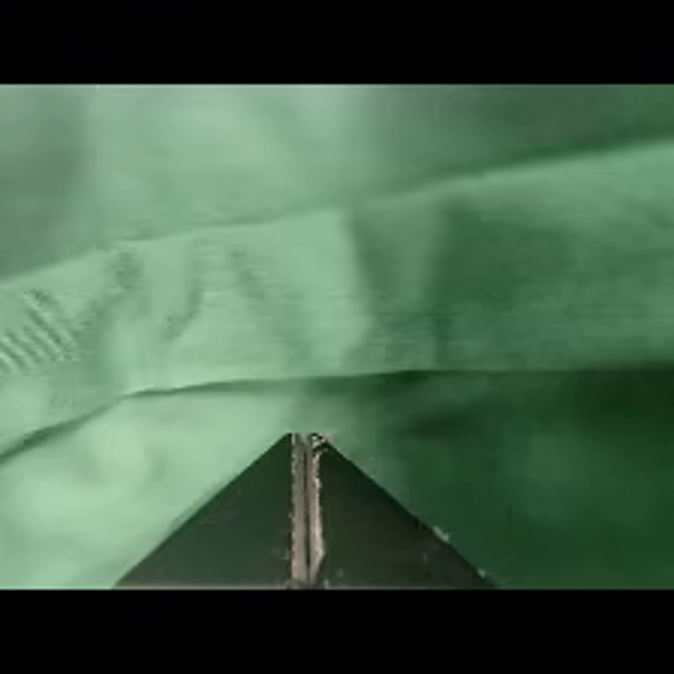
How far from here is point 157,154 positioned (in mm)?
183
